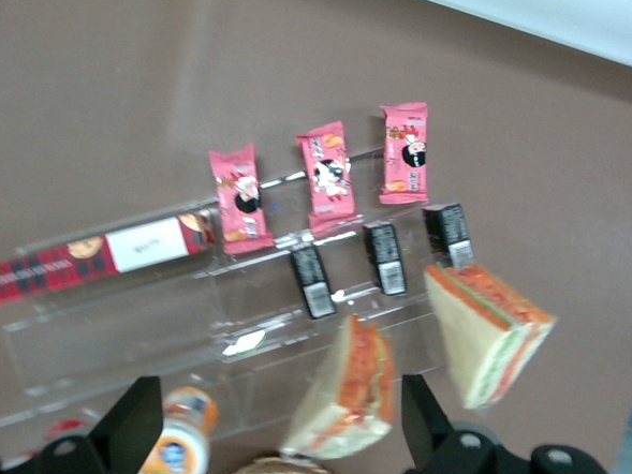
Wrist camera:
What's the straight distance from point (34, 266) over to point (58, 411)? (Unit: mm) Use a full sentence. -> The real-world distance between point (34, 266) and point (58, 411) is approximately 234 mm.
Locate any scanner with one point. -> I'd need a view that shows the scanner, and this one doesn't.
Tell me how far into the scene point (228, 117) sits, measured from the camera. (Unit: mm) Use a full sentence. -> The camera depth at point (228, 117) is 532 mm.
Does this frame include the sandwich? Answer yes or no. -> yes
